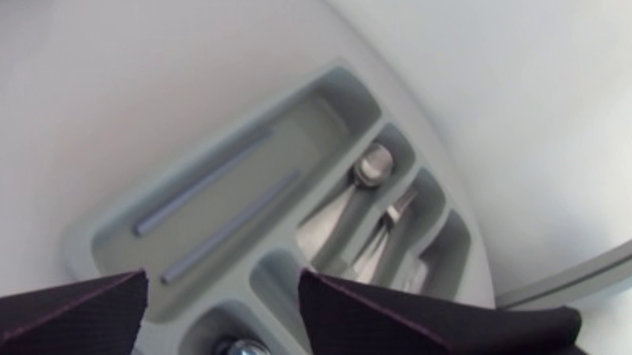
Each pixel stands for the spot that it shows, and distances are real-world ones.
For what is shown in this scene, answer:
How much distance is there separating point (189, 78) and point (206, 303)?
0.219m

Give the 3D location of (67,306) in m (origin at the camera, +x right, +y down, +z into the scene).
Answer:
(-0.047, 0.026, 0.058)

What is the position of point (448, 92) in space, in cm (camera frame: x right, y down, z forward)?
(25.4, -15.6, 65.1)

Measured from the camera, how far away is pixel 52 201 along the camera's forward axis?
20.0 cm

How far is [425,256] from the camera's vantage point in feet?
1.410

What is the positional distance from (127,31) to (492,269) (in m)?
0.871

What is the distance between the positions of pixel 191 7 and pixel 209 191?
0.240 metres

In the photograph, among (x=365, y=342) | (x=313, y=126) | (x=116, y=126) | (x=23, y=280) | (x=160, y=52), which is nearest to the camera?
(x=365, y=342)

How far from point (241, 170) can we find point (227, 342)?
0.500 ft

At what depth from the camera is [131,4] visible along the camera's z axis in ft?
1.077

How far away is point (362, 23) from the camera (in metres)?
0.644

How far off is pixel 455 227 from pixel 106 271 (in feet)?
1.270

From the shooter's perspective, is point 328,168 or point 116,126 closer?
point 116,126

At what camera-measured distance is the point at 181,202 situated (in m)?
0.267

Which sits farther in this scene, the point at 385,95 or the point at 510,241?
the point at 510,241

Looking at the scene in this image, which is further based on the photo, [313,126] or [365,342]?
[313,126]

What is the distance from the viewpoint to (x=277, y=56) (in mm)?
442

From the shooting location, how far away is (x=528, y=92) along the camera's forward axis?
0.581m

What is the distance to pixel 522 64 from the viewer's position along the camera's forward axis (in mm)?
561

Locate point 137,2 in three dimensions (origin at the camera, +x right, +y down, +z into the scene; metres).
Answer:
(-0.183, -0.194, 0.336)

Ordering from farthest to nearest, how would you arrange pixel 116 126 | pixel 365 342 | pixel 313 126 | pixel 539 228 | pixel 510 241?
pixel 510 241, pixel 539 228, pixel 313 126, pixel 116 126, pixel 365 342

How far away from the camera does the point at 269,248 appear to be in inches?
9.78

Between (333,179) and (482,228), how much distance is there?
23.43 inches
